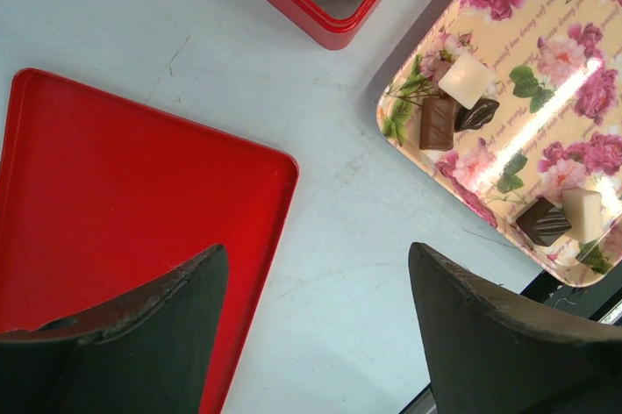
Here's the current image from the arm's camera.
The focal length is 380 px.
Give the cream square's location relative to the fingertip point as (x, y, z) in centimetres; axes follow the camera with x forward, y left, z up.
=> 9.2, -9.6, 9.9
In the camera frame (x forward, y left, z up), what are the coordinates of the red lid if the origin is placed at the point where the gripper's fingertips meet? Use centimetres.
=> 12.7, 14.4, 2.4
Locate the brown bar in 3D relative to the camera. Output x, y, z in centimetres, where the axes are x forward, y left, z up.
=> 24.9, -7.6, 5.4
